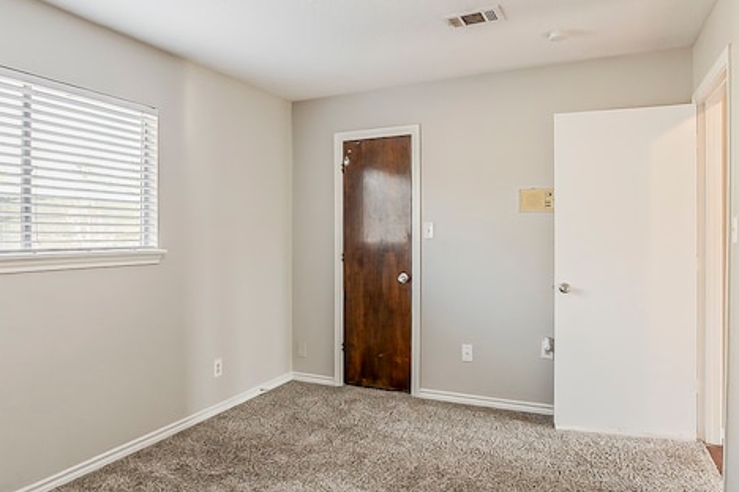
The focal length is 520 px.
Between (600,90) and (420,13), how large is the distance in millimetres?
1519

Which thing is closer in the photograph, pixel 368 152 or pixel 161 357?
pixel 161 357

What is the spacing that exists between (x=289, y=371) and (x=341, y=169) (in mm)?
1810

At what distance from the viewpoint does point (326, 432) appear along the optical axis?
3265mm

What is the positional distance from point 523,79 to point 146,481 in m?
3.43

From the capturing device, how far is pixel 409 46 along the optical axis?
10.4 feet

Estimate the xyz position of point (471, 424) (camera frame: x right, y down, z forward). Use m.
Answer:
(0.67, 1.18, 3.42)

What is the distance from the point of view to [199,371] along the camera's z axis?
3.51 meters

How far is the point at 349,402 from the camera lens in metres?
3.85

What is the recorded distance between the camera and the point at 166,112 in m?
3.23

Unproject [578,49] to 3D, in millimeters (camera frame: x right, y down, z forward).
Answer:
(1317, -1239, 3292)

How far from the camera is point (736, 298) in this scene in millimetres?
2209

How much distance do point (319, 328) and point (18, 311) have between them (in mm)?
2414

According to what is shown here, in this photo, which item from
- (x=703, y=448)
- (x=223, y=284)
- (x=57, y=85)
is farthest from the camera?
(x=223, y=284)

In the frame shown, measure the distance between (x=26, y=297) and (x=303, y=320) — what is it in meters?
2.36

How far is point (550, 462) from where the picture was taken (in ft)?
9.35

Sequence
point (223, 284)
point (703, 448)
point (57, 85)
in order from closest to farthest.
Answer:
point (57, 85) < point (703, 448) < point (223, 284)

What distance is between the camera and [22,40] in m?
2.41

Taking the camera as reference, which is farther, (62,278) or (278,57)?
(278,57)

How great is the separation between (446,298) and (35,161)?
9.14ft

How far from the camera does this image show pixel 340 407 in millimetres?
3750

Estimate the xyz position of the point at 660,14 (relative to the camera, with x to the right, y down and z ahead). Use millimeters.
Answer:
(1536, -1221, 2766)

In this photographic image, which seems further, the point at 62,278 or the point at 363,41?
the point at 363,41
